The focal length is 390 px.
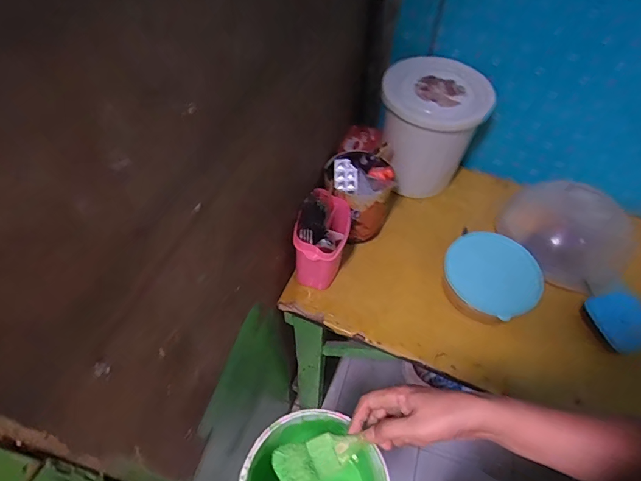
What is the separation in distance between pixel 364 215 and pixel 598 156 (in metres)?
0.652

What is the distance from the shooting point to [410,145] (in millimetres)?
921

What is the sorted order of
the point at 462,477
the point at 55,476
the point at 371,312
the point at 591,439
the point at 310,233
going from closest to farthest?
the point at 55,476
the point at 591,439
the point at 310,233
the point at 371,312
the point at 462,477

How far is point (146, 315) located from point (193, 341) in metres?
0.120

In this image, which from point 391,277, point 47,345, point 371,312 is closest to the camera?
point 47,345

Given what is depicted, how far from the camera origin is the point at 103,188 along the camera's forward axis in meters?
0.269

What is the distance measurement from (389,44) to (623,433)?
954 millimetres

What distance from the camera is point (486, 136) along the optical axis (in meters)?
1.032

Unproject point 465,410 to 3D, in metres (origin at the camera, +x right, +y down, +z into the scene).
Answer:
(0.158, 0.185, 0.422)

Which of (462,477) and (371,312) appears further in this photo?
(462,477)

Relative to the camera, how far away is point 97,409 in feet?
1.092

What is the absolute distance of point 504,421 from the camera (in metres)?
0.415

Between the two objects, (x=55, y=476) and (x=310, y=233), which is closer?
(x=55, y=476)

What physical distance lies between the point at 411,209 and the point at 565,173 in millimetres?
455

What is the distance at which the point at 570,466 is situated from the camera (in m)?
0.404

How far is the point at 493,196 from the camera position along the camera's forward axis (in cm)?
99.2

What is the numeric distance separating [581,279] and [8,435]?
94.2 centimetres

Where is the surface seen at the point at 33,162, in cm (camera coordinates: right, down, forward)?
(-15.9, -4.3, 21.6)

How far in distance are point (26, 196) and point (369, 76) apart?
3.152ft

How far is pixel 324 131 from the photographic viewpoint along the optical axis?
102.2 cm

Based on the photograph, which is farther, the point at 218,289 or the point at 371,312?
the point at 371,312

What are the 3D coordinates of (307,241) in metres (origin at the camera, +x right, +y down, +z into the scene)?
(-0.023, 0.002, 0.719)

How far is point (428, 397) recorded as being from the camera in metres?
0.437
